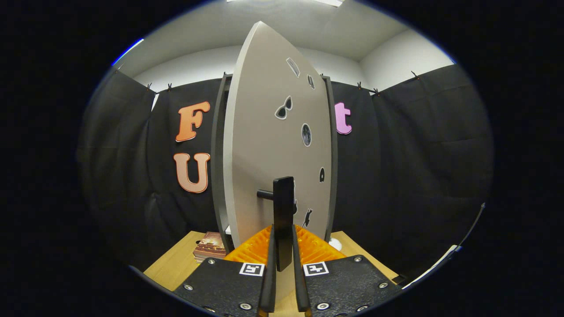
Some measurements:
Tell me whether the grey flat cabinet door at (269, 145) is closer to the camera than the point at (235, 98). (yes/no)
no
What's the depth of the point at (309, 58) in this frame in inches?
roughly 53.9 in
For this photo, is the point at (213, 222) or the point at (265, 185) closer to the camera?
the point at (265, 185)
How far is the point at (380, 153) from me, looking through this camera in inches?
roughly 32.5 in
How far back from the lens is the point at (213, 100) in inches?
roughly 31.7 in
